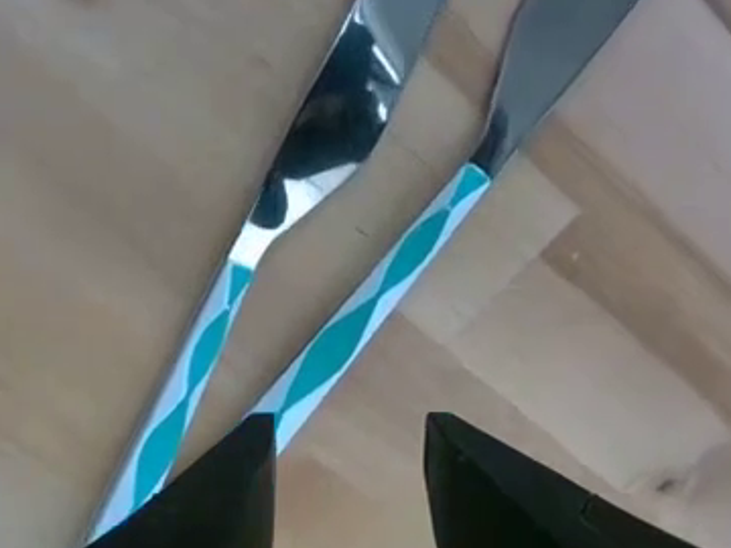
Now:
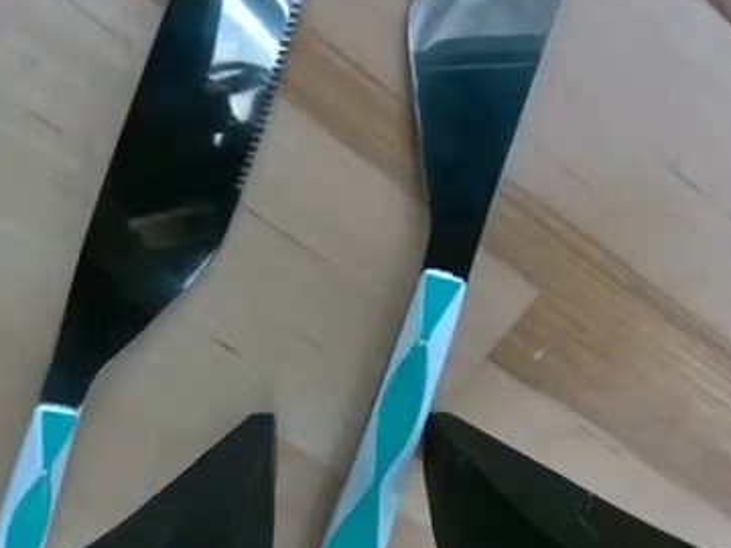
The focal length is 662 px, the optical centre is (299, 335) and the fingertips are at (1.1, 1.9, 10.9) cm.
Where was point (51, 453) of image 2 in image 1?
[234, 294]
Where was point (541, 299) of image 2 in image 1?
[581, 217]
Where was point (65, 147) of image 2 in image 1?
[271, 80]
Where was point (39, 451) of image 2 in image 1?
[227, 290]
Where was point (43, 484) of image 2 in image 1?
[225, 316]
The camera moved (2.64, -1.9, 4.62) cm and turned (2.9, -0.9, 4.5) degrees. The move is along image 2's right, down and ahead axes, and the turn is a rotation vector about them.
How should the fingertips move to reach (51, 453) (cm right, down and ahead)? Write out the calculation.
Same point in image 1: (234, 294)
Lens distortion: small
With the camera's turn undone = (234, 294) rotated by (-2.9, 0.9, -4.5) degrees = (243, 332)
Shift in x = 243 - 51 = 192 px
Pixels from centre = 243 - 299 = -56 px
Depth = (focal length * move right - pixels from centre * move ahead) / shift = (662 * 2.64 - (-56) * 4.62) / 192 = (1747.68 - (-258.72)) / 192 = 2006.4 / 192 = 10.5 cm
Right of the camera = (x - centre x) * depth / focal length = (51 - 299) * 10.5 / 662 = -3.9 cm
Down from the camera = (y - centre y) * depth / focal length = (453 - 335) * 10.5 / 662 = 1.9 cm
From the fingertips = (right, down, depth) - fingertips = (-3.9, 1.9, 10.5) - (1.1, 1.9, 10.9) = (-5.0, 0.0, -0.4) cm
Would closing now pinch that exact spot? no
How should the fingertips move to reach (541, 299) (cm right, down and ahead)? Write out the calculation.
Same point in image 1: (581, 217)
Lens distortion: small
With the camera's turn undone = (581, 217) rotated by (-2.9, 0.9, -4.5) degrees = (582, 229)
Shift in y = 229 - 299 = -70 px
Pixels from centre = 229 - 335 = -106 px
Depth = (focal length * move down - pixels from centre * move ahead) / shift = (662 * (-1.9) - (-106) * 4.62) / (-70) = (-1257.8 - (-489.72)) / (-70) = -768.08 / (-70) = 11.0 cm
Right of the camera = (x - centre x) * depth / focal length = (541 - 299) * 11.0 / 662 = 4.0 cm
Down from the camera = (y - centre y) * depth / focal length = (299 - 335) * 11.0 / 662 = -0.6 cm
From the fingertips = (right, down, depth) - fingertips = (4.0, -0.6, 11.0) - (1.1, 1.9, 10.9) = (2.9, -2.5, 0.1) cm
Would closing now pinch that exact spot? no
